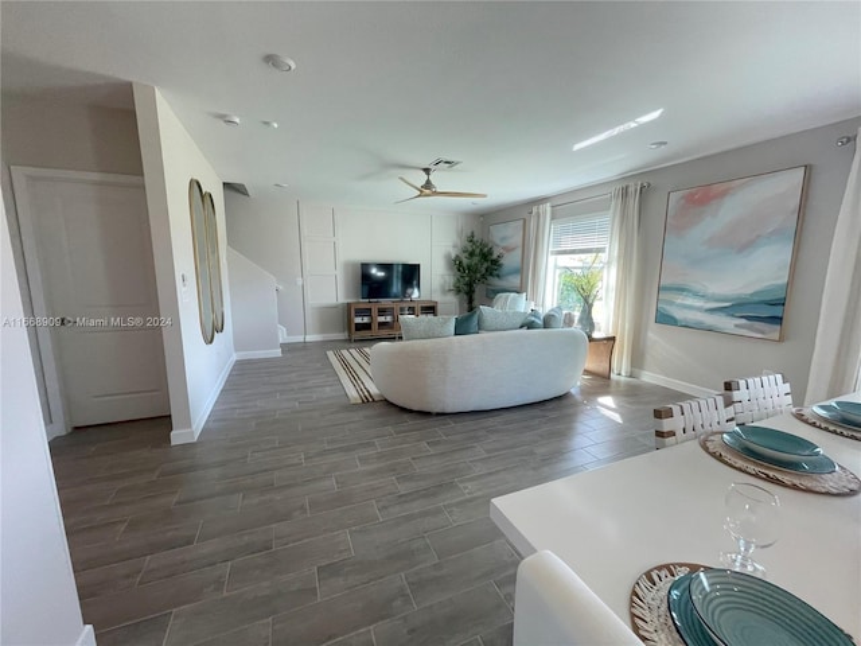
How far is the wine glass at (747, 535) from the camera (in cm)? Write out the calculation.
Endpoints: (753, 484), (748, 574)
Actual size ≈ 19.5 cm
Size in the image = sqrt((753 - 748)^2 + (574 - 484)^2) = 90 px
Focal length ≈ 340 px
Depth = focal length * actual size / size in the image = 340 * 19.5 / 90 = 73.7 cm
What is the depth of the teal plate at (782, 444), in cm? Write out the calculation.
Endpoints: (731, 431), (822, 453)
Actual size ≈ 31.5 cm
Size in the image = sqrt((822 - 731)^2 + (453 - 431)^2) = 94 px
Depth = focal length * actual size / size in the image = 340 * 31.5 / 94 = 113.9 cm
